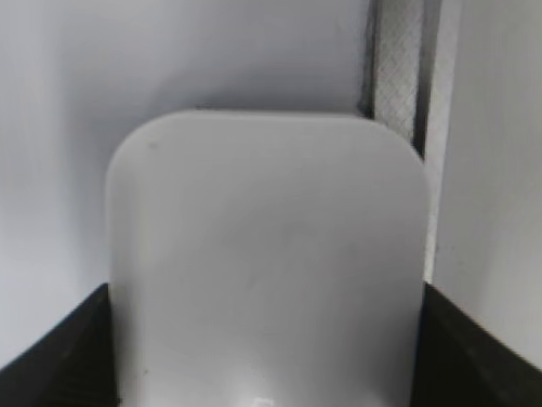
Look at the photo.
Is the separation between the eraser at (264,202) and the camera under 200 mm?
yep
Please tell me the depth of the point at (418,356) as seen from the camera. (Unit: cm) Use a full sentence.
The point at (418,356) sits 10.5 cm from the camera.
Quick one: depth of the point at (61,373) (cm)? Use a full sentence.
The point at (61,373) is at a depth of 8.0 cm.
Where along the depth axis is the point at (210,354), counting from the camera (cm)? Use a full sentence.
The point at (210,354) sits 10.1 cm from the camera.
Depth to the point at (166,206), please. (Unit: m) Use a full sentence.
From where the picture was taken, the point at (166,206) is about 0.096 m away.
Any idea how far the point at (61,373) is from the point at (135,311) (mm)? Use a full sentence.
The distance from the point at (61,373) to the point at (135,311) is 21 mm.
